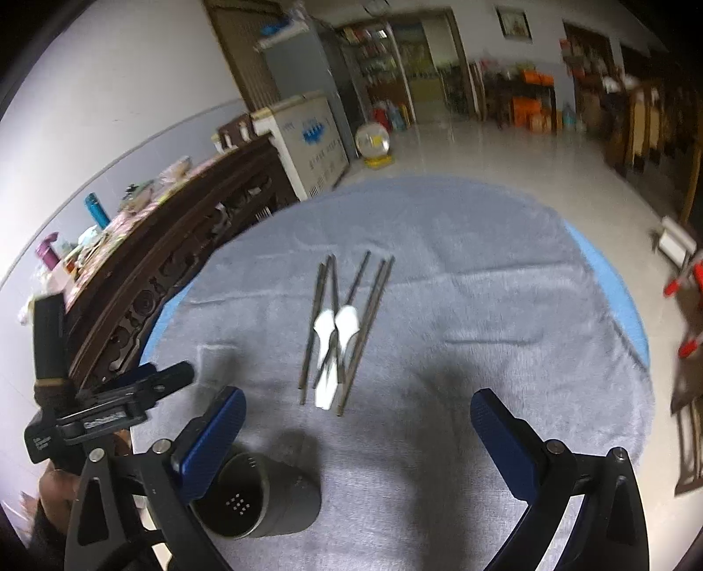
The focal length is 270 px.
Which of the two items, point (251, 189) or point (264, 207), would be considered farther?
point (264, 207)

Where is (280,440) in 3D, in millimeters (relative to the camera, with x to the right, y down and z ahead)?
(-82, 143, 263)

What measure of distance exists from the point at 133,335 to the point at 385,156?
253.3 centimetres

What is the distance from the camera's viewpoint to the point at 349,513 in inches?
7.70

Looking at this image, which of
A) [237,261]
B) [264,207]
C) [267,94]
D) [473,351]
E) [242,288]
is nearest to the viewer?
[473,351]

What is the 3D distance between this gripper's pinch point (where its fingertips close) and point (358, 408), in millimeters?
153

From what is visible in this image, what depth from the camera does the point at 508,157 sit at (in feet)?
6.320

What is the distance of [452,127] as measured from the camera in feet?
9.470

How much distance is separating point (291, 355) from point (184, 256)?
439 millimetres

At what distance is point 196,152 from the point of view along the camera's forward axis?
1.411 m

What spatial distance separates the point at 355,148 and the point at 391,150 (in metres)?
0.414

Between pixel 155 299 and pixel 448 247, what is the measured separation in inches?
23.95

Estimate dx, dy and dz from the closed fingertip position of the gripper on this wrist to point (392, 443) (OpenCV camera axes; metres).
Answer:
(0.034, 0.091, 0.103)

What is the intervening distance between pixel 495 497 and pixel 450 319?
8.02 inches

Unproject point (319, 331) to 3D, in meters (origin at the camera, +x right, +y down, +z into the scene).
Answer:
(-0.046, 0.028, 0.347)

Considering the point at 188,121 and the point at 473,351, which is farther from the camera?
the point at 188,121

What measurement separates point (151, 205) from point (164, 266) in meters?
0.207

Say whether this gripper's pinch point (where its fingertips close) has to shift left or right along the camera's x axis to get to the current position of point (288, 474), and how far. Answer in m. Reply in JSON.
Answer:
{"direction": "left", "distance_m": 0.054}

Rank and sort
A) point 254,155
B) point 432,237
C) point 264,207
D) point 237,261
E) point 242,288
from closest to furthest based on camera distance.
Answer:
point 432,237 → point 242,288 → point 237,261 → point 254,155 → point 264,207

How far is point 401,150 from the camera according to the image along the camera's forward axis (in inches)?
99.78

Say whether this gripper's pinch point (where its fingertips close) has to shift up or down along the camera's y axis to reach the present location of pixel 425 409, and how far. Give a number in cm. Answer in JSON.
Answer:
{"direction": "down", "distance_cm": 6.1}

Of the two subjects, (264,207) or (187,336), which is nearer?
(187,336)

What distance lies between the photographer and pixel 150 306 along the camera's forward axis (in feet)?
1.559

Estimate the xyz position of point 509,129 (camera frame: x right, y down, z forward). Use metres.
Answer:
(2.048, -2.394, 2.538)

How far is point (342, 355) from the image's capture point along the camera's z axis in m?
0.314

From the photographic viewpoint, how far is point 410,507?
187 millimetres

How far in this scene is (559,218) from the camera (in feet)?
1.195
